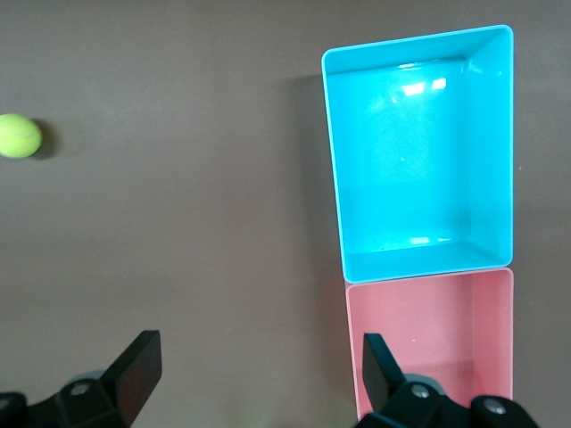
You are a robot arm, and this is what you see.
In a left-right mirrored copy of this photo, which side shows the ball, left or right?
right
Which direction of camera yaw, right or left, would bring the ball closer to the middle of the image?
left
